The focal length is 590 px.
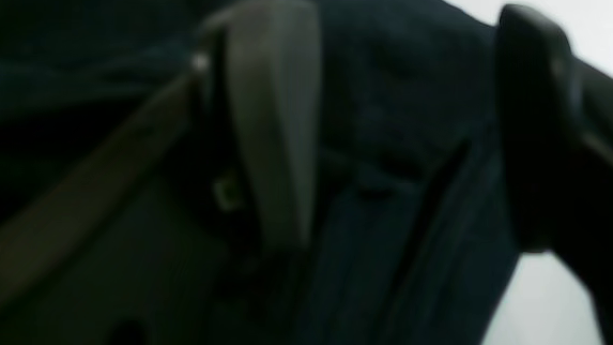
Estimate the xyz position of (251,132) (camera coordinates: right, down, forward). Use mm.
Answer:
(-7, -6, 86)

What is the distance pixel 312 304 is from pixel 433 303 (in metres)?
0.028

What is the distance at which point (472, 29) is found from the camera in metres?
0.142

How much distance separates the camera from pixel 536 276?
0.476ft

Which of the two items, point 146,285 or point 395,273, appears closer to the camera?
point 146,285

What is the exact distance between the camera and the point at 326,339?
0.139m

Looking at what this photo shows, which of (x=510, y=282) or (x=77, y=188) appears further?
(x=510, y=282)

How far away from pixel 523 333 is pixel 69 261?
0.393 feet

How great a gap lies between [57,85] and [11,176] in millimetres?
22

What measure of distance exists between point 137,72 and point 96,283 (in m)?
0.084

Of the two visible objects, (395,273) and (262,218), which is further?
(395,273)

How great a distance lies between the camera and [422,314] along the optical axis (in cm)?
13.9

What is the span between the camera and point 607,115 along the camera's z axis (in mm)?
74

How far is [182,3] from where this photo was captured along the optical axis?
14.5 centimetres

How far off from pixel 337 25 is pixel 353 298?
64 millimetres

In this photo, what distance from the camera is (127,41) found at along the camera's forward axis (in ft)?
0.479

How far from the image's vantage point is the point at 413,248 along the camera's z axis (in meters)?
0.141

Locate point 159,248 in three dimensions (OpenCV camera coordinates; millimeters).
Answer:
(-18, 9, 82)

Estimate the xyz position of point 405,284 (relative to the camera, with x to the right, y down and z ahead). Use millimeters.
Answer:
(24, 26, 140)

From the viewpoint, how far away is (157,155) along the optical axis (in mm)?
80
